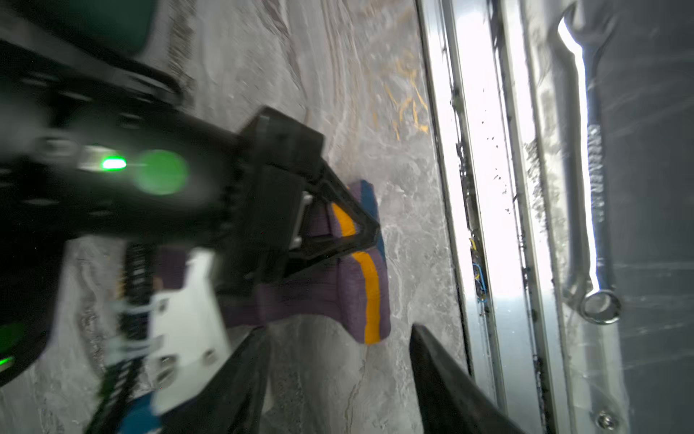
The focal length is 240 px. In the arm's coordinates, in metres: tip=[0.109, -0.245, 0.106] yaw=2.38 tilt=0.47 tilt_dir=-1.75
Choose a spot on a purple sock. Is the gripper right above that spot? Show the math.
Purple sock: at (352, 293)
Going straight down, the gripper lands at: (367, 280)
Offset right in the picture ≈ -0.009 m
Offset up in the picture ≈ -0.009 m
Picture right, in the arm's axes = (cos(yaw), sin(yaw)) = (cos(2.38), sin(2.38)) = (-0.724, 0.690)
Picture up, in the arm's axes = (-sin(yaw), cos(yaw)) = (-0.690, -0.724)
Move = offset right · picture right + offset up · picture up = -0.009 · (-0.724, 0.690) + (-0.009) · (-0.690, -0.724) = (0.013, 0.000) m
Goal = tip + move = (0.109, -0.245) + (0.013, 0.000) = (0.122, -0.245) m
Distance to move = √(0.013² + 0.000²) = 0.013 m
Lined up (within 0.02 m)? 0.013 < 0.02, so yes
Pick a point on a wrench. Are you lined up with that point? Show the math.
Wrench: at (586, 169)
Going straight down, the gripper lands at: (367, 280)
Offset right in the picture ≈ 0.127 m
Offset up in the picture ≈ 0.065 m
Picture right, in the arm's axes = (cos(yaw), sin(yaw)) = (cos(2.38), sin(2.38)) = (-0.724, 0.690)
Picture up, in the arm's axes = (-sin(yaw), cos(yaw)) = (-0.690, -0.724)
Move = offset right · picture right + offset up · picture up = 0.127 · (-0.724, 0.690) + 0.065 · (-0.690, -0.724) = (-0.137, 0.041) m
Goal = tip + move = (0.109, -0.245) + (-0.137, 0.041) = (-0.028, -0.204) m
Distance to move = √((-0.137)² + 0.041²) = 0.143 m
Lined up (within 0.02 m)? 0.143 ≥ 0.02, so no
